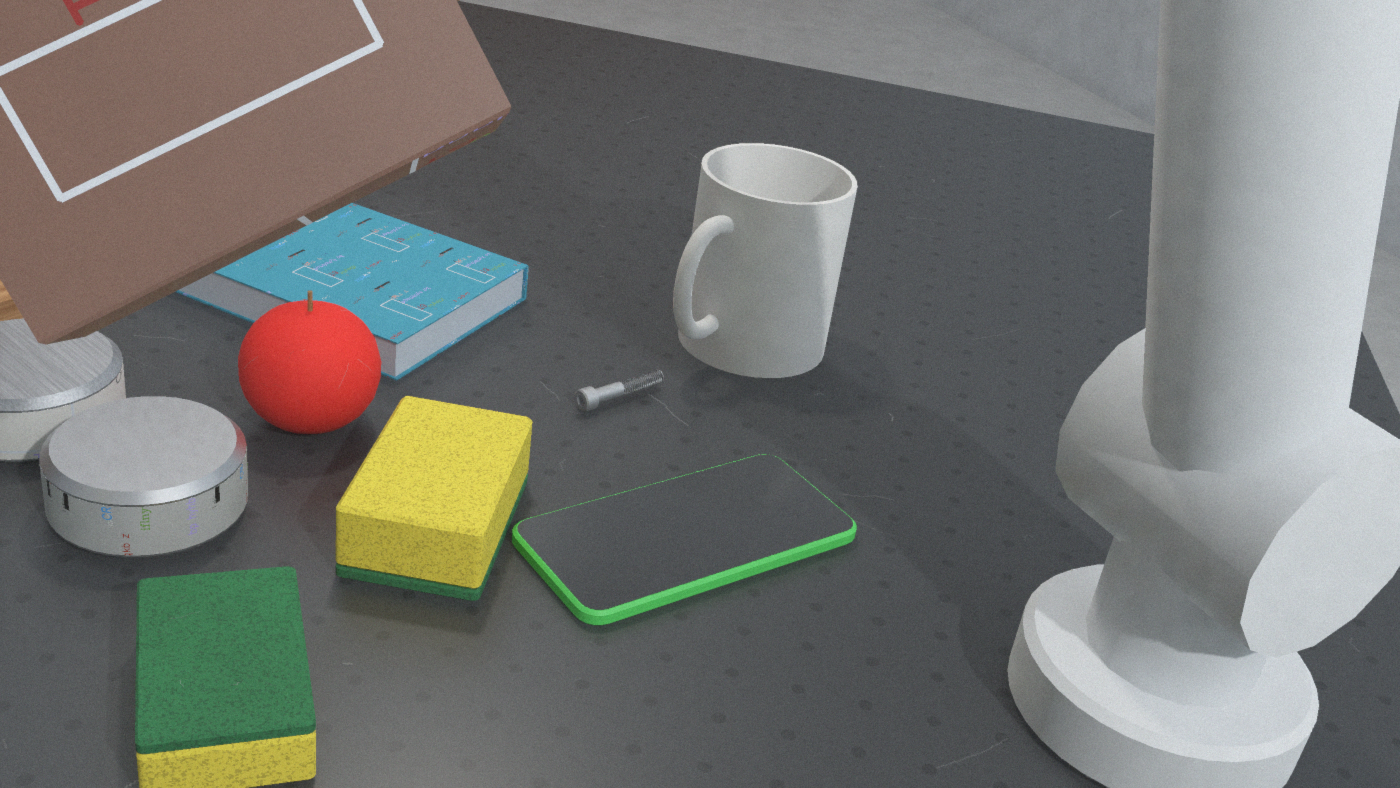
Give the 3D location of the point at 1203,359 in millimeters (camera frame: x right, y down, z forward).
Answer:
(171, -12, 485)

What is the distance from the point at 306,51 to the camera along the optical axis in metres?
0.25

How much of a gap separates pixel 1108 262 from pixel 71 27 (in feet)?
2.94

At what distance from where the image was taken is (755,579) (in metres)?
0.66

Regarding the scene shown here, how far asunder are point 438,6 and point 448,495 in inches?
15.24

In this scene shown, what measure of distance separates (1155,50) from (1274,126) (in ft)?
10.35

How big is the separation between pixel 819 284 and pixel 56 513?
0.41m

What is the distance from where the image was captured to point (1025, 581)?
684 mm

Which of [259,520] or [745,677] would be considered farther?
[259,520]

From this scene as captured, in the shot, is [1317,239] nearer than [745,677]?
Yes

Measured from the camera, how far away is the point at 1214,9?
409 millimetres

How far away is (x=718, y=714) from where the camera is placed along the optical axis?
1.894 feet

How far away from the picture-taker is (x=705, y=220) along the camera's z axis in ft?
2.62

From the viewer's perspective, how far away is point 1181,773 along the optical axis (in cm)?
55.1

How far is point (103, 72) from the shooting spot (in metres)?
0.24

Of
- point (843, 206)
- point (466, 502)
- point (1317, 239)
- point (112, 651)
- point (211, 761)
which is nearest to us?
point (1317, 239)

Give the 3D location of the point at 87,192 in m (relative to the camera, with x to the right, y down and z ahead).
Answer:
(-0.104, -0.034, 0.243)

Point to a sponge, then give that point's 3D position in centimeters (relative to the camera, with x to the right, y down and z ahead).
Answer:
(434, 499), at (-11.4, 4.5, 61.5)
